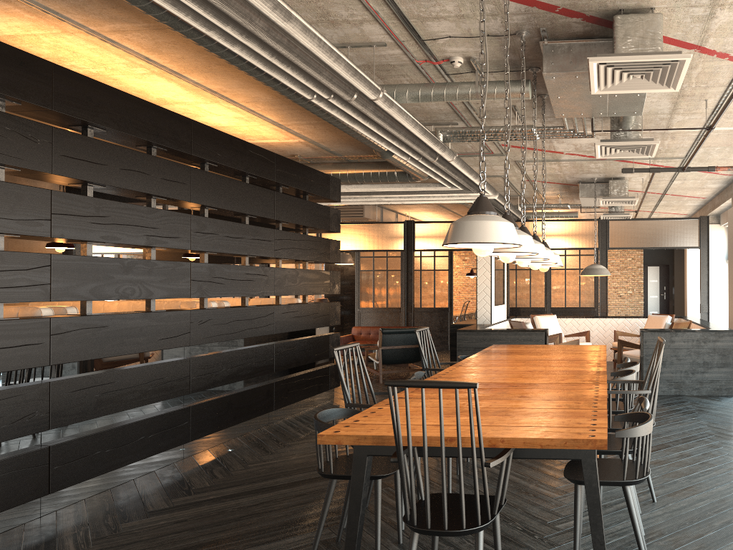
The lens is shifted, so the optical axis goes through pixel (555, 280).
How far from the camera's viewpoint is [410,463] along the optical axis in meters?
2.22

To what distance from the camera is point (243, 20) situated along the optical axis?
2966 millimetres

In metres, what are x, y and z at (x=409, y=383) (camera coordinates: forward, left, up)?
(2.17, 0.53, -0.37)

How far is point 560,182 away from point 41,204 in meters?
7.10

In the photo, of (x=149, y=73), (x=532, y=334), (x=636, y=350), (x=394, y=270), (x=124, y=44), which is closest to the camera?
(x=124, y=44)

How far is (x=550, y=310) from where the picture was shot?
12.9 metres

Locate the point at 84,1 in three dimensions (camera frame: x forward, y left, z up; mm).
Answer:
(3585, 2838, 1680)

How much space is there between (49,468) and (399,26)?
3472 mm

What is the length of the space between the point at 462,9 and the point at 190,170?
2722 mm

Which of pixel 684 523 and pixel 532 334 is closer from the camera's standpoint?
pixel 684 523

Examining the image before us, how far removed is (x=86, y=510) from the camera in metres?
3.68

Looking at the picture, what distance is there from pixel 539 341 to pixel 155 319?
4.29 meters

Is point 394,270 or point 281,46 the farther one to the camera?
point 394,270

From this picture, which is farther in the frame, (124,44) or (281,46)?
(124,44)

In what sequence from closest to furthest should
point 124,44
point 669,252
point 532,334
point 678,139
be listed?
point 124,44 < point 678,139 < point 532,334 < point 669,252

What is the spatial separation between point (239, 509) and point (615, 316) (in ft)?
26.1

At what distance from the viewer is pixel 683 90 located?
17.2ft

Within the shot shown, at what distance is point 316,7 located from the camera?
3.67 metres

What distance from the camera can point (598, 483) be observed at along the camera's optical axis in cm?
251

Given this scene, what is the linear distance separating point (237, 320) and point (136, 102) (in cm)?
201

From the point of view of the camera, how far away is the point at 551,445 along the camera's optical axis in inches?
90.0

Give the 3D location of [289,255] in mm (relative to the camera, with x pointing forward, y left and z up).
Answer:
(6308, 2817, 272)

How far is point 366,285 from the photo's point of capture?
1329cm
